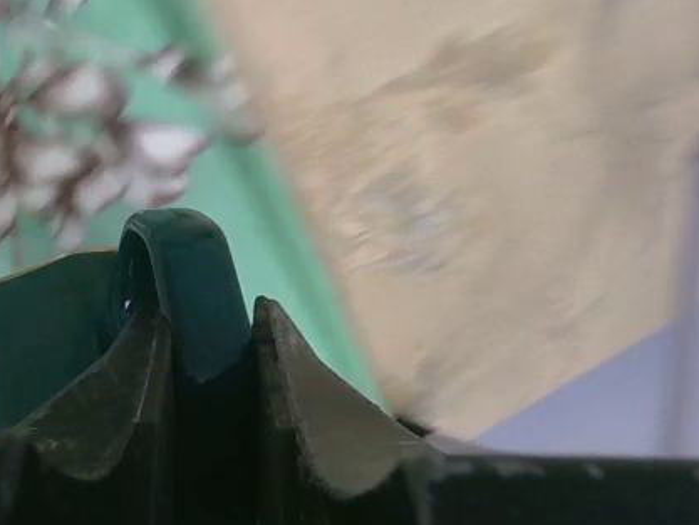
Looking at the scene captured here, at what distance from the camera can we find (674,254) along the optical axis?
45.3cm

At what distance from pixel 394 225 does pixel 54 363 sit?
19.0cm

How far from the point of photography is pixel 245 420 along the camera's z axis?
0.367ft

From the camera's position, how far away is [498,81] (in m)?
0.287

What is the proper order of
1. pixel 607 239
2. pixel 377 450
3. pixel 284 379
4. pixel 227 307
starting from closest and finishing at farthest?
pixel 377 450 → pixel 284 379 → pixel 227 307 → pixel 607 239

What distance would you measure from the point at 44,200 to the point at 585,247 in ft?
0.927

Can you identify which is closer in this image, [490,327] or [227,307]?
[227,307]

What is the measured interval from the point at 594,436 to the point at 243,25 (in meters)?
0.397

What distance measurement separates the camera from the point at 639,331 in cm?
50.5

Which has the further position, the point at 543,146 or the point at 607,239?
the point at 607,239

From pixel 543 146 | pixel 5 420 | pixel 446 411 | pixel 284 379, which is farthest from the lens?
pixel 446 411

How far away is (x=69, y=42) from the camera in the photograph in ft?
0.614

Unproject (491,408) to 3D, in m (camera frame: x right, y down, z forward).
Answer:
(0.086, 0.090, 0.482)

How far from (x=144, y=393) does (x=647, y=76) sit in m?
0.299

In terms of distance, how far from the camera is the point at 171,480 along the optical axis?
0.092 metres

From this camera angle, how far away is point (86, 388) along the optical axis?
0.090m

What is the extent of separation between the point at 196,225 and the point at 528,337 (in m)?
0.341

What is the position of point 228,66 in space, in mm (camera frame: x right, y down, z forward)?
(-38, -61, 222)

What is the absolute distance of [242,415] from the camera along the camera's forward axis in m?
0.112

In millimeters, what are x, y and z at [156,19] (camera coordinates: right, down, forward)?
(-54, -68, 195)

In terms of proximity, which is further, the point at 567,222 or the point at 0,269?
the point at 567,222

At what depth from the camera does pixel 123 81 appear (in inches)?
8.00

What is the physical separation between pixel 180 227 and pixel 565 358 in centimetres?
39.7
